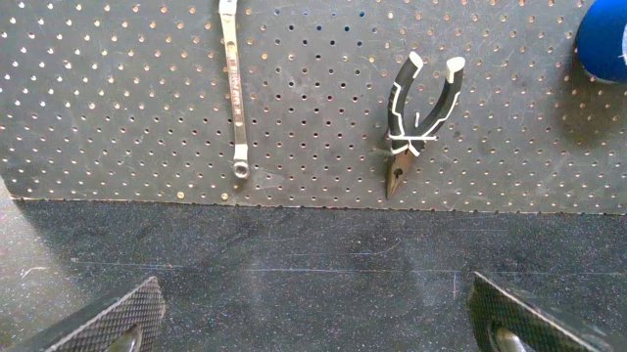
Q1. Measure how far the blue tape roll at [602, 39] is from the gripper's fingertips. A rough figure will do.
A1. It's 35 cm.

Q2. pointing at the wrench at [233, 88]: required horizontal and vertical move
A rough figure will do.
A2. Shift it 9 cm left and 1 cm up.

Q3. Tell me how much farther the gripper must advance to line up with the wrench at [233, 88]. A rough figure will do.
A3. 23 cm.

